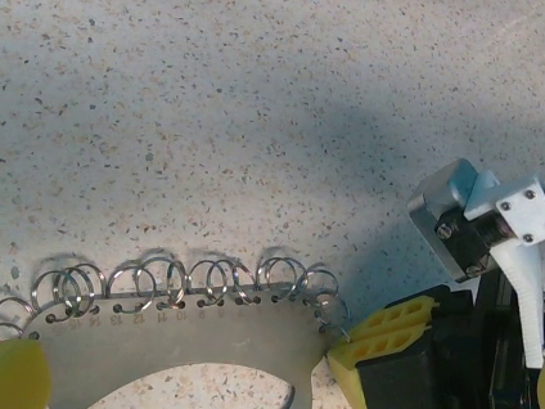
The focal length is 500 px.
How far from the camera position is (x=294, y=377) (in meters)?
0.267

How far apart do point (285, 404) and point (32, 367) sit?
190mm

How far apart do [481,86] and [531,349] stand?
0.908 feet

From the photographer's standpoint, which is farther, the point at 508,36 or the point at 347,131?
the point at 508,36

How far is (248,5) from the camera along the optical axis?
32.8 cm

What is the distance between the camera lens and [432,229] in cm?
19.8

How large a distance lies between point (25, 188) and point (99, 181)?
0.034 m

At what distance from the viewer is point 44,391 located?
3.85 inches

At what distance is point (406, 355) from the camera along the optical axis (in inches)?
8.50

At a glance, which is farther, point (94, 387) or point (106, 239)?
point (106, 239)

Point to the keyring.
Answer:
(184, 359)

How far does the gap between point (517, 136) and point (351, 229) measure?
200 mm

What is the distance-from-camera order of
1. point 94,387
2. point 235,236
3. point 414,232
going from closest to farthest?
point 94,387 < point 235,236 < point 414,232

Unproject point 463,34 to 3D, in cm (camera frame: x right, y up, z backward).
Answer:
(16.5, 14.7, -42.1)

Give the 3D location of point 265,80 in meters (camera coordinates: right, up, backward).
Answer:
(-0.004, 0.079, -0.316)

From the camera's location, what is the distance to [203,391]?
0.245 m

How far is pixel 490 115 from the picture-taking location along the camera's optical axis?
15.89 inches

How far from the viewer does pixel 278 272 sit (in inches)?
11.07
